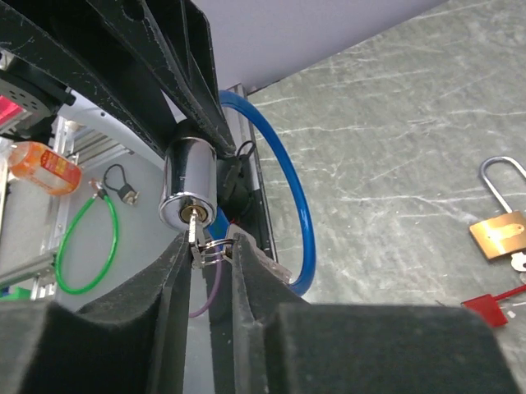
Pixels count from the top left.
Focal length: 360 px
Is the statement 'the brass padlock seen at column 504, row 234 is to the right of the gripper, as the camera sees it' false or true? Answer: true
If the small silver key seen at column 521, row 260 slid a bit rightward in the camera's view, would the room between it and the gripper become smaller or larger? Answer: larger
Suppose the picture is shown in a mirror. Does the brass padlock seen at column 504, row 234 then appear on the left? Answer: yes
